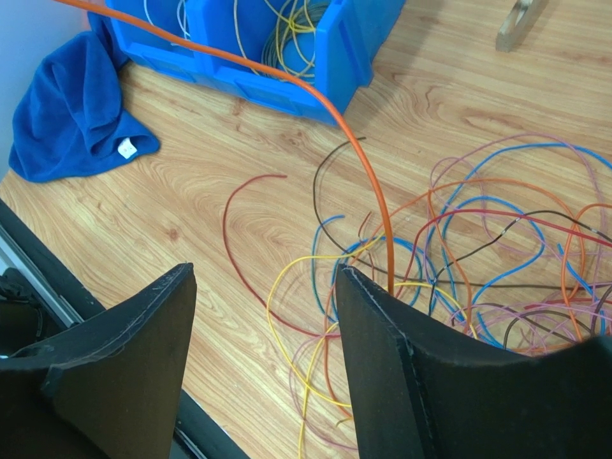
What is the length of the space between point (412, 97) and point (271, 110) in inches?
5.85

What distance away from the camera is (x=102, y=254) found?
0.48m

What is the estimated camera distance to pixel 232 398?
1.234 feet

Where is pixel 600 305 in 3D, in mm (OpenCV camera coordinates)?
(207, 54, 310)

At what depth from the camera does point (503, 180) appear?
0.36m

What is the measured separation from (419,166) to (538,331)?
0.16 m

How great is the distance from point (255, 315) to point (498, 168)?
0.25 m

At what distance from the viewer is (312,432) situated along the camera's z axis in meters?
0.35

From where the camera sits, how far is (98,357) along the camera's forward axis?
2.58 inches

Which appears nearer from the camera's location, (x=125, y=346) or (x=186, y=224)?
(x=125, y=346)

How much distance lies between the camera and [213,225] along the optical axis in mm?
438

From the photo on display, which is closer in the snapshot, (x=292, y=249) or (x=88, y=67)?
(x=292, y=249)

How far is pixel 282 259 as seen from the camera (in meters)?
0.40

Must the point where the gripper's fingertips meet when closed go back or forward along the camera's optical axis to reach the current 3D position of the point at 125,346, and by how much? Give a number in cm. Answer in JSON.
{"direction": "back", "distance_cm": 7.3}

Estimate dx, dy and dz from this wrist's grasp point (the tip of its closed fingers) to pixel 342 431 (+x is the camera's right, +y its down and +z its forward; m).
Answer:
(0.045, 0.148, 0.190)

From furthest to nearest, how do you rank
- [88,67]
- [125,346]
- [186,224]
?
[88,67] → [186,224] → [125,346]

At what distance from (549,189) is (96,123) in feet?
1.64

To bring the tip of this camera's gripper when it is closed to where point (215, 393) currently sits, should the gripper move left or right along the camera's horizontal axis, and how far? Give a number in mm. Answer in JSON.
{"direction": "left", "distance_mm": 71}

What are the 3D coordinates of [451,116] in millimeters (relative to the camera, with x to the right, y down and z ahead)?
(131, -103, 388)

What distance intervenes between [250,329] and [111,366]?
0.33 metres

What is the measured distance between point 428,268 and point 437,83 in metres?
0.18

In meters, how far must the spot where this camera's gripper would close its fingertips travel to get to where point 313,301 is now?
0.23

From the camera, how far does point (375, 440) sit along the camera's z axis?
96mm

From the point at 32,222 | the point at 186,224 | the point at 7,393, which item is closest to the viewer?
the point at 7,393

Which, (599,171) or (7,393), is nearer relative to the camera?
(7,393)

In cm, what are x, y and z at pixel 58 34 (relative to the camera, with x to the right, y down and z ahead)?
(-39.2, -31.1, 61.0)

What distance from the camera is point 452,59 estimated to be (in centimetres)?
40.5
